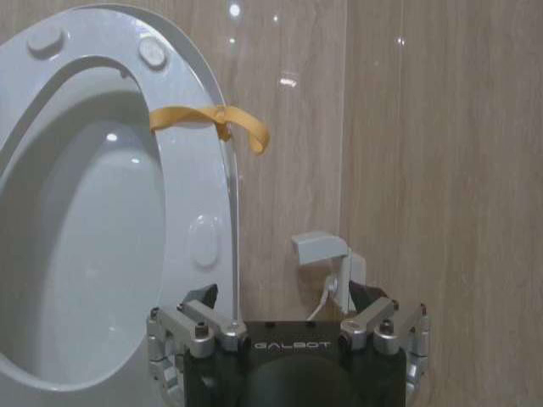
Distance of the surface at (127, 166) from the lens? Answer in a sentence. The estimated depth of the surface at (127, 166) from the camera is 15.5 inches.
What's the camera's distance to the lid at (182, 162)? Answer in a sentence. In this image, the depth of the lid at (182, 162) is roughly 13.2 inches.
I need the actual distance from the surface at (64, 78) to the lid at (182, 162), not the on-screen one. Answer in a sentence. The actual distance between the surface at (64, 78) and the lid at (182, 162) is close to 7.1 inches.
Could you check which is nearer to the camera, the surface at (64, 78) or the surface at (297, 74)? Answer in a sentence. In the depth comparison of the surface at (64, 78) and the surface at (297, 74), the closer one is the surface at (64, 78).
